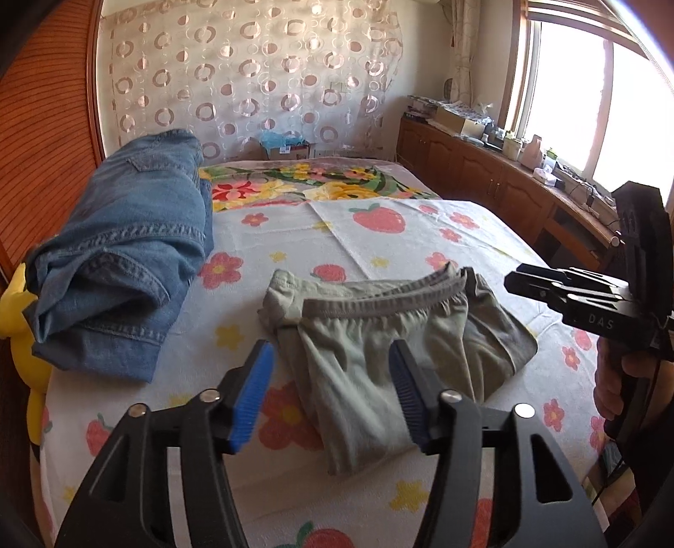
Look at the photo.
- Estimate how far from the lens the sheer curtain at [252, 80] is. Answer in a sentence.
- From the viewpoint of this photo, the sheer curtain at [252, 80] is 136.5 centimeters away.
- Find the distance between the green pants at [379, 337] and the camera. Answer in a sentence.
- In camera coordinates, the green pants at [379, 337] has a depth of 17.8 centimeters.
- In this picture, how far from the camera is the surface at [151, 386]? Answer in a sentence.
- The surface at [151, 386] lies at roughly 15.5 centimeters from the camera.
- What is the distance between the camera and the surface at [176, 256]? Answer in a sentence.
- The surface at [176, 256] lies at roughly 16.5 centimeters from the camera.
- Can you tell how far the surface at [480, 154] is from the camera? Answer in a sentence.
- The camera sees the surface at [480, 154] at a depth of 126.0 centimeters.
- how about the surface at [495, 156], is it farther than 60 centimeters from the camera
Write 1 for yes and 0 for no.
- 1
